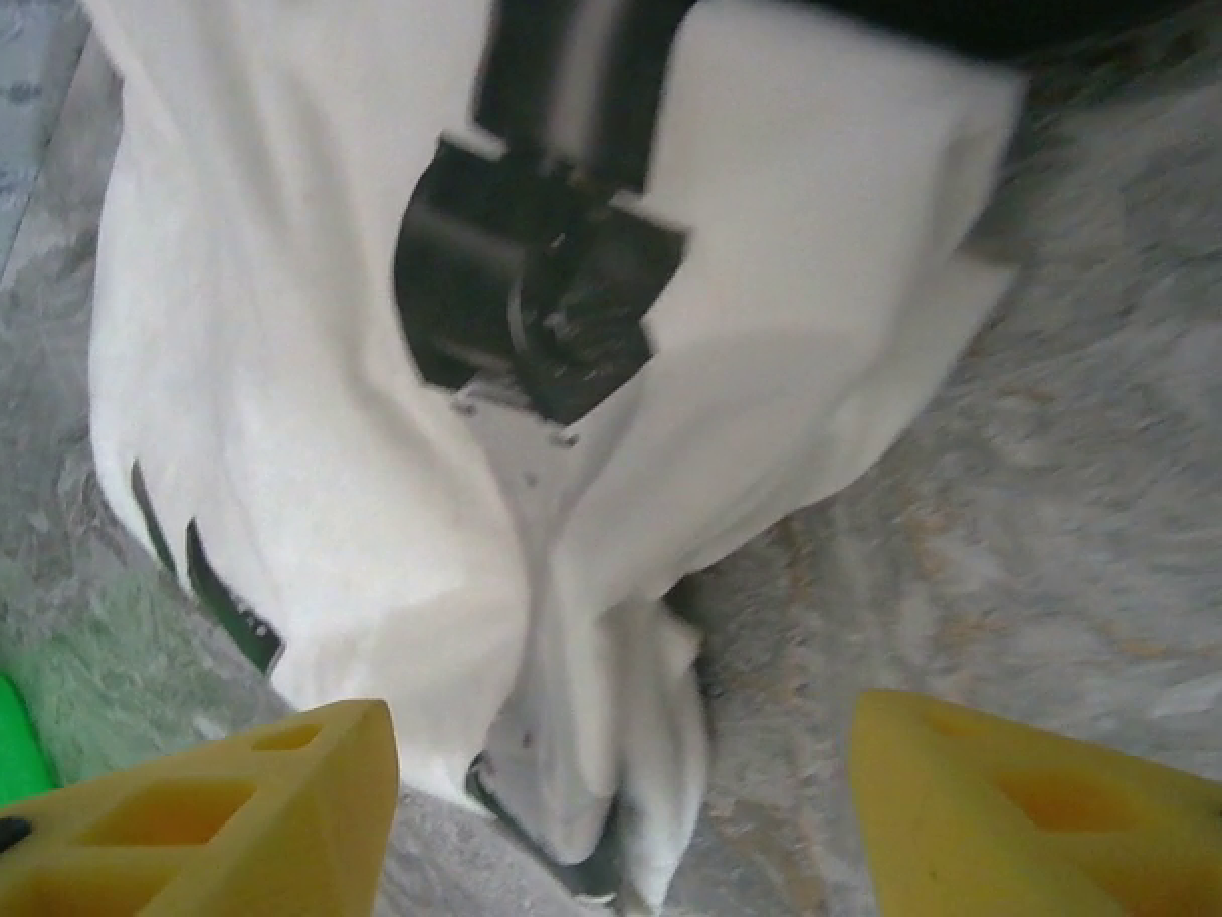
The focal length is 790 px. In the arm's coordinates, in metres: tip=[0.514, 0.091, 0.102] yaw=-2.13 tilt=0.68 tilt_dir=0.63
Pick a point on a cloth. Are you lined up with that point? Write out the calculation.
Cloth: at (465, 570)
Where the gripper would land if lowered straight down: (867, 540)
Offset right in the picture ≈ -0.082 m
Offset up in the picture ≈ -0.014 m
Picture right, in the arm's axes = (cos(yaw), sin(yaw)) = (cos(-2.13), sin(-2.13)) = (-0.531, -0.848)
Picture up, in the arm's axes = (-sin(yaw), cos(yaw)) = (0.848, -0.531)
Move = offset right * picture right + offset up * picture up = -0.082 * (-0.531, -0.848) + (-0.014) * (0.848, -0.531) = (0.032, 0.077) m
Target = tip + move = (0.514, 0.091) + (0.032, 0.077) = (0.546, 0.168) m
Distance to move = sqrt(0.032^2 + 0.077^2) = 0.083 m
Lined up (within 0.02 m)? 0.083 >= 0.02, so no
